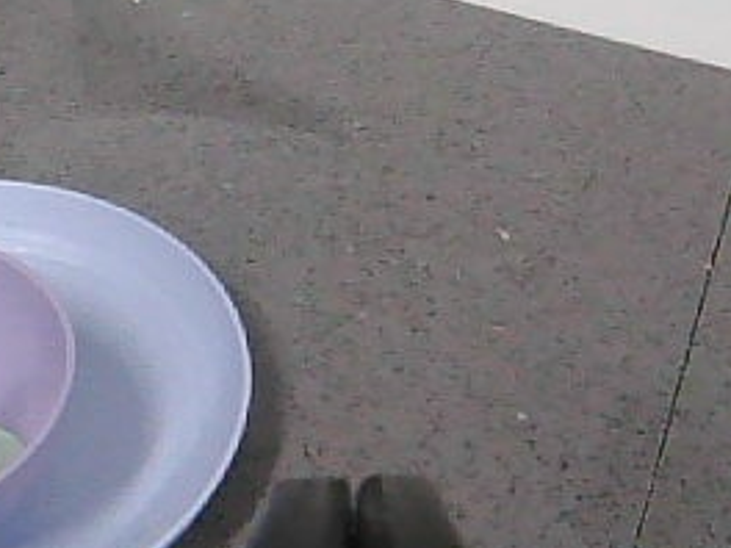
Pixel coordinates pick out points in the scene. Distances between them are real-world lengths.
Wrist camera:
A straight line from the spot at (x=366, y=231) to the spot at (x=173, y=159) would be 9.8 centimeters long.
In this image, the depth of the spot at (x=530, y=363) is roughly 53.9 centimeters.
The range from the camera to the spot at (x=629, y=402) is 52.7 centimeters.
Looking through the camera, the spot at (x=366, y=231) is about 59.2 centimeters away.
